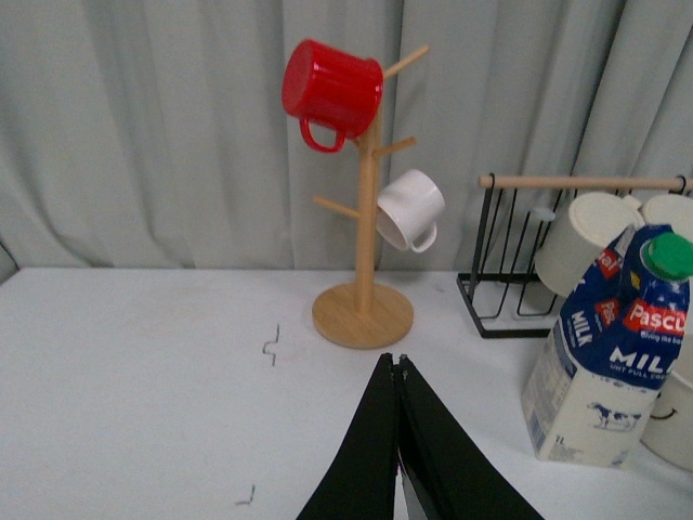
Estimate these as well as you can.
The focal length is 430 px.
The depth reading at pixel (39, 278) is 24.2 inches.
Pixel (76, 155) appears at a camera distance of 20.4 inches.
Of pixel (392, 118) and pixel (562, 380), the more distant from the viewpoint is pixel (392, 118).
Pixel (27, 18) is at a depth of 17.1 inches.
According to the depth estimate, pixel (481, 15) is 17.2 inches from the camera.
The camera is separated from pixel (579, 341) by 12.6 inches.
